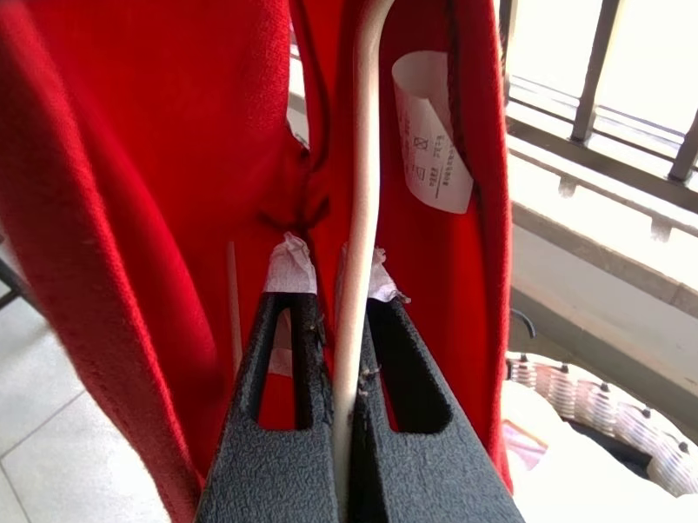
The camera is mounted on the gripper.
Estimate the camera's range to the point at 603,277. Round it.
80 centimeters or so.

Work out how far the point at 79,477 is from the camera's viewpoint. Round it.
The point at 79,477 sits about 94 centimeters away.

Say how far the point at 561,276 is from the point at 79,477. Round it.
Around 86 centimeters, point to point.

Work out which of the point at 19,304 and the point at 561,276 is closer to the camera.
Looks like the point at 561,276.

